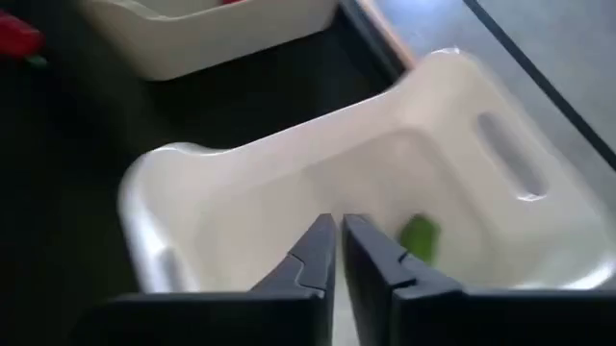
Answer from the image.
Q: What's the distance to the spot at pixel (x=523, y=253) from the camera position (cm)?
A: Estimated at 18.3 cm.
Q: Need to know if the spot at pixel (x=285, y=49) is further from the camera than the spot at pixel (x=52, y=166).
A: Yes
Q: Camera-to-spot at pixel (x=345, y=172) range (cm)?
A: Looks like 22.4 cm.
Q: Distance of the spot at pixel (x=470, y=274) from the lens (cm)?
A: The spot at pixel (x=470, y=274) sits about 20.2 cm away.
